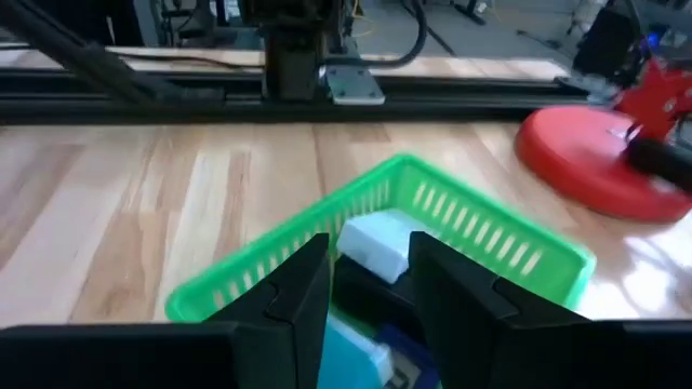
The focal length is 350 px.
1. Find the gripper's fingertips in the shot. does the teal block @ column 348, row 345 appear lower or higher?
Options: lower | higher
lower
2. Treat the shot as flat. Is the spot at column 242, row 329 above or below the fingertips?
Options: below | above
below
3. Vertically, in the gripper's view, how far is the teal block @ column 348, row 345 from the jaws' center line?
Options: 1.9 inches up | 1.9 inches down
1.9 inches down
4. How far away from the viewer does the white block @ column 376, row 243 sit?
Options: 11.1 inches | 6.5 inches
6.5 inches
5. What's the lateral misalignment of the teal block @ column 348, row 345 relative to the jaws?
0.4 inches left.
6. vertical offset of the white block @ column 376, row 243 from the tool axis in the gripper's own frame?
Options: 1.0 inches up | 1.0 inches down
1.0 inches down
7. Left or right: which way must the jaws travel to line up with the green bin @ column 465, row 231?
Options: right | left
right
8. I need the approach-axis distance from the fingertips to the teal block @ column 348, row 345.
0.5 inches.
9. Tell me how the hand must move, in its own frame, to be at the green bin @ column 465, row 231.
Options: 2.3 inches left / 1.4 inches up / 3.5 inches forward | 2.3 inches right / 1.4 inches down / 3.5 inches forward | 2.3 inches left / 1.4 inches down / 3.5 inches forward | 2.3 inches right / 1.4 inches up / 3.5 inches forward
2.3 inches right / 1.4 inches down / 3.5 inches forward
